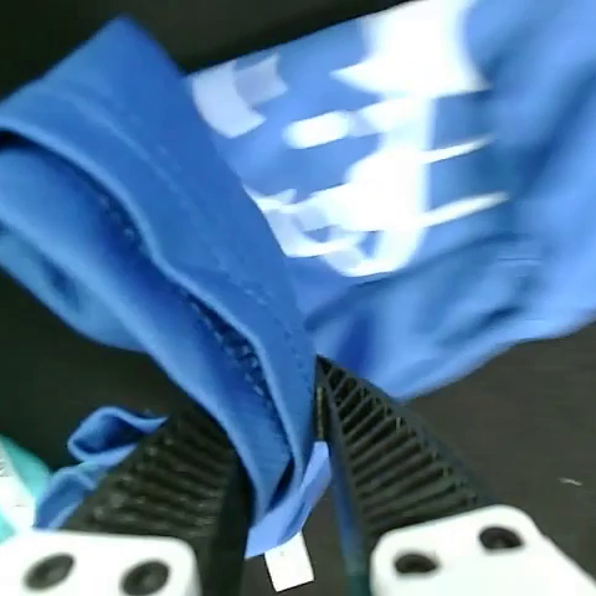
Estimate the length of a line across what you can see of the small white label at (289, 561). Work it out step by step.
Real size: about 1.8 cm
Opposite edges: (268, 568), (308, 555)
Size in pixels = sqrt((308 - 268)^2 + (568 - 555)^2) = 42 px
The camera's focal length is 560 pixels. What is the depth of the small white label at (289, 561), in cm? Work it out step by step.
Depth = focal length * real size / size in pixels = 560 * 1.8 / 42 = 24.0 cm
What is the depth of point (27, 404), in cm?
22.8
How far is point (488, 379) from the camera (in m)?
0.210
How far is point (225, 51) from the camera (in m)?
0.186
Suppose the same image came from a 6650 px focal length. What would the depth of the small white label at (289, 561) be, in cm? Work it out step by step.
Depth = focal length * real size / size in pixels = 6650 * 1.8 / 42 = 285.0 cm
